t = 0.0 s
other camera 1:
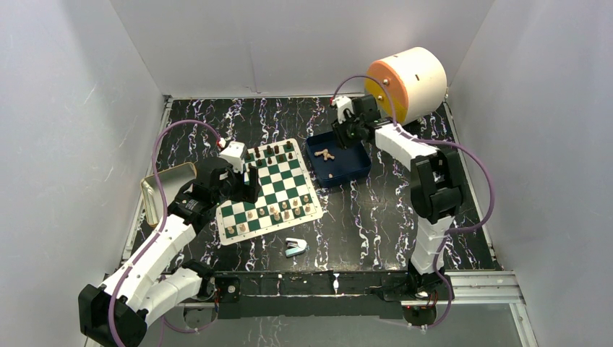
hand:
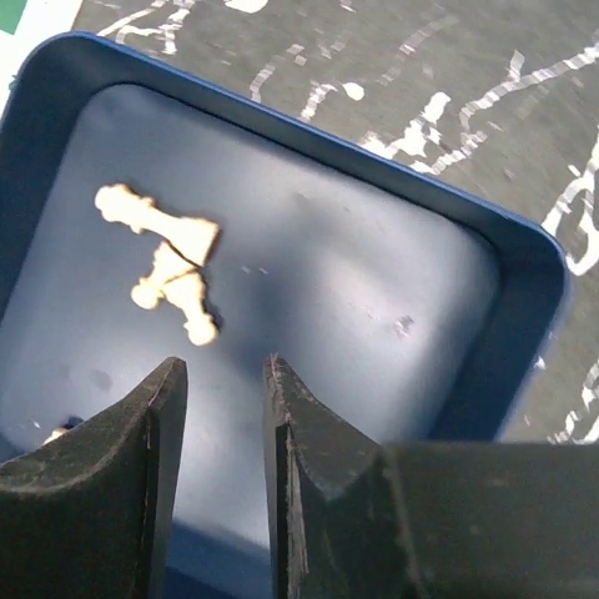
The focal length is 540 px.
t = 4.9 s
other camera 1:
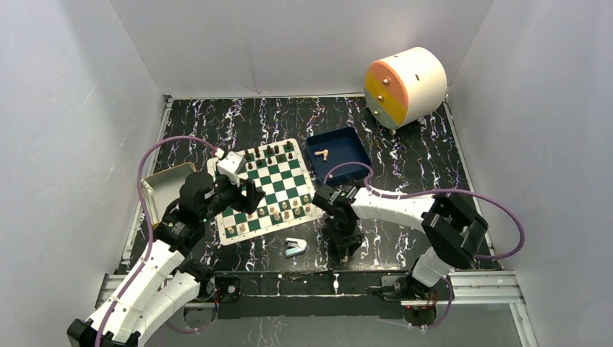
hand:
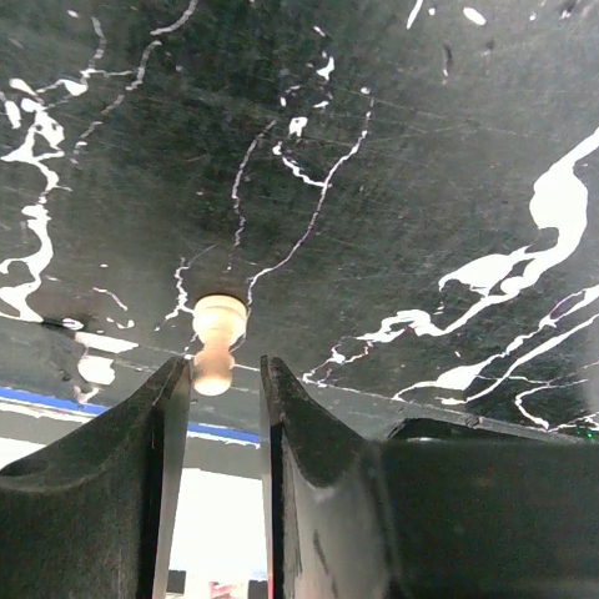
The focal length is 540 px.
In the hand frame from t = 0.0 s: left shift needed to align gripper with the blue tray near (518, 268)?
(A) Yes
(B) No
(B)
